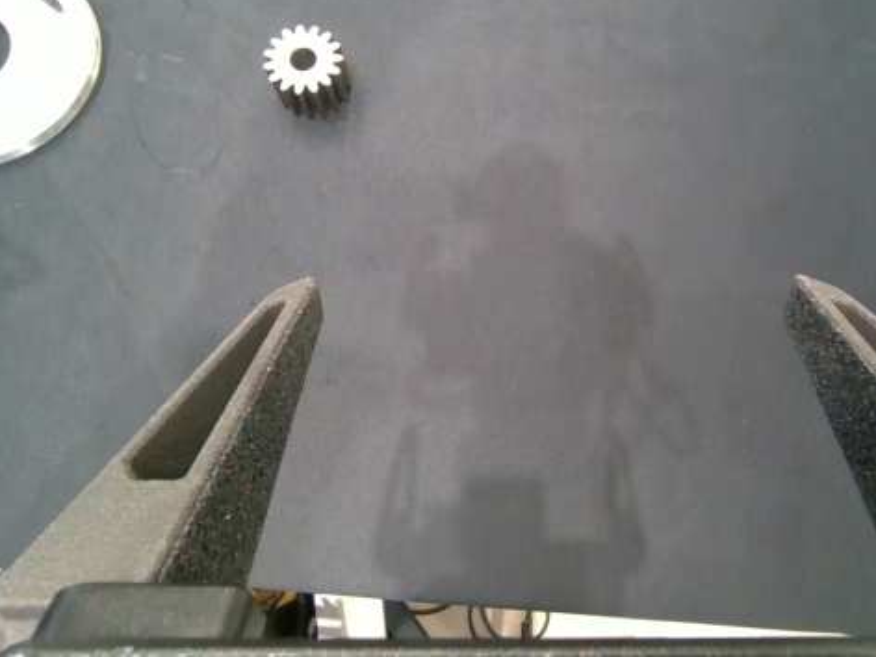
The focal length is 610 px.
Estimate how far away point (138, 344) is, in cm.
31.4
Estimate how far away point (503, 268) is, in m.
0.33
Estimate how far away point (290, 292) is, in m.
0.12
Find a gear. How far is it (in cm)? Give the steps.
Position in the image: (307, 62)
Opposite edges: (274, 86), (342, 56)
Apparent size = √((342 - 274)² + (86 - 56)²) = 74 px
Actual size ≈ 4.0 cm
Depth = focal length × actual size / apparent size = 610 × 4.0 / 74 = 33.0 cm
